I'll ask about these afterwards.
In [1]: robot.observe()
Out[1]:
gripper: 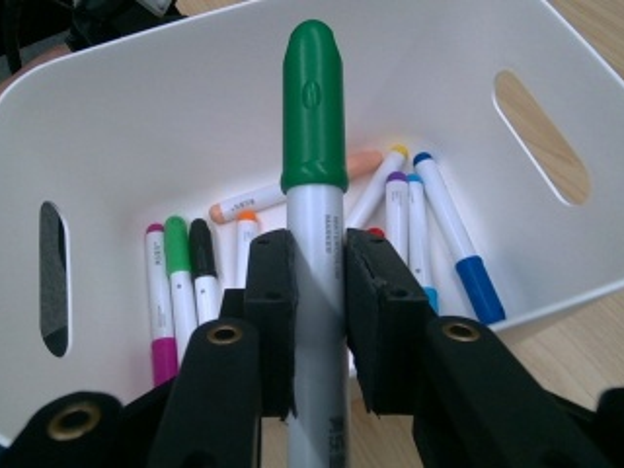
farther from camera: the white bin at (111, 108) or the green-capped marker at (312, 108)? white bin
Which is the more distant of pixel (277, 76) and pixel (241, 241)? pixel (241, 241)
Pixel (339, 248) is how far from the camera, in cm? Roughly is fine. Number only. 10
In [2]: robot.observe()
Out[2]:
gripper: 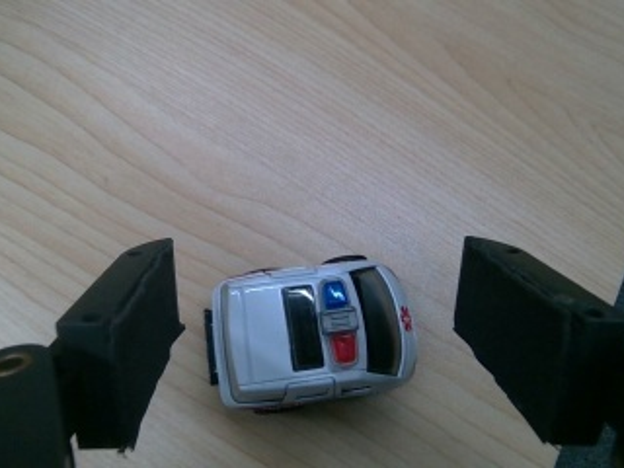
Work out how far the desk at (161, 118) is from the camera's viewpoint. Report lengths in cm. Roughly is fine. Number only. 16
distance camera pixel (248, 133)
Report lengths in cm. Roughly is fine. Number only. 17
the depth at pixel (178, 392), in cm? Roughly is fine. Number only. 13
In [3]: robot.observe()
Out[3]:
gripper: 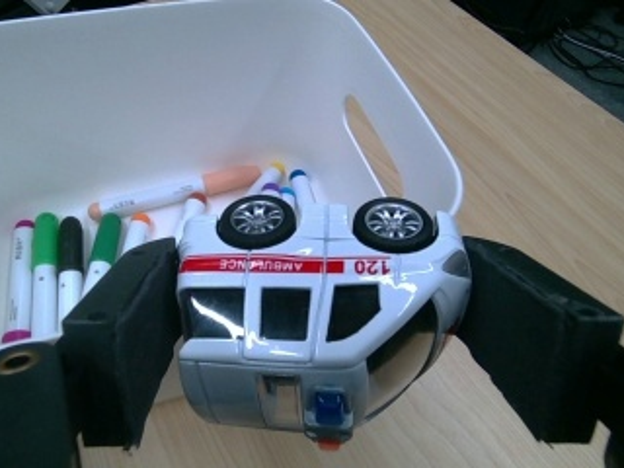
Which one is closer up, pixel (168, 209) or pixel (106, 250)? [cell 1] pixel (106, 250)
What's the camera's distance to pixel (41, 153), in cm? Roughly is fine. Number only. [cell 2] 15
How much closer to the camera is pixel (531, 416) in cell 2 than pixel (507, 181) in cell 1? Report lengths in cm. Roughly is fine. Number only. 17
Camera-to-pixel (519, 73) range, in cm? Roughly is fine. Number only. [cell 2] 19
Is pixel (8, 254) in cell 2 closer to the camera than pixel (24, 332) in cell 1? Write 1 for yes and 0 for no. 1
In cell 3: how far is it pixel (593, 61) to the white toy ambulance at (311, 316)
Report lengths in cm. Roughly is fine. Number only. 206
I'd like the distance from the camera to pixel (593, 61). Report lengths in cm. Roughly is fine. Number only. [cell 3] 170
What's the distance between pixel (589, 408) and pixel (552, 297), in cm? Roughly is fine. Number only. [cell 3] 2
